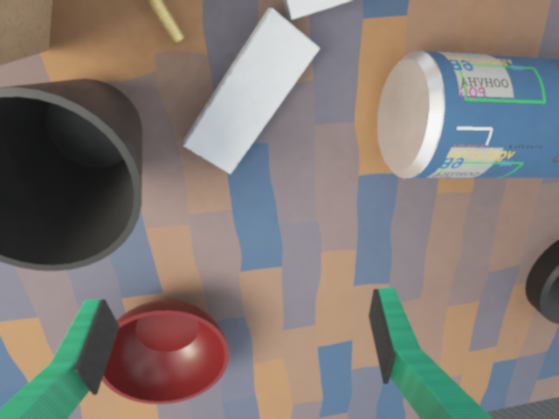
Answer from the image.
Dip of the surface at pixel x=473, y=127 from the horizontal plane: 6 degrees
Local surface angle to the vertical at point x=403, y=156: 0 degrees
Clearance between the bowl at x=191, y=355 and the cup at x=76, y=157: 78 mm
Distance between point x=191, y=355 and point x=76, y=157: 166 mm
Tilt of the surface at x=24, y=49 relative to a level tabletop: 90 degrees
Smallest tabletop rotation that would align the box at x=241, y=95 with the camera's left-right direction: 53 degrees
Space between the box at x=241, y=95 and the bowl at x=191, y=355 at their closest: 92 mm
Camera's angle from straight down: 29 degrees
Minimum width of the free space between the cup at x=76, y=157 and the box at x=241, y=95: 21 mm
